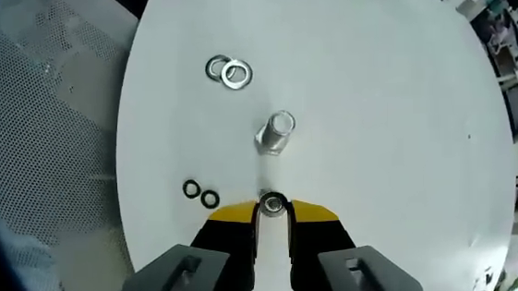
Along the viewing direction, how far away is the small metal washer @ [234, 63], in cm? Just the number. 22.6
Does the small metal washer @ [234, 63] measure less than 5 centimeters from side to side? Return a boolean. true
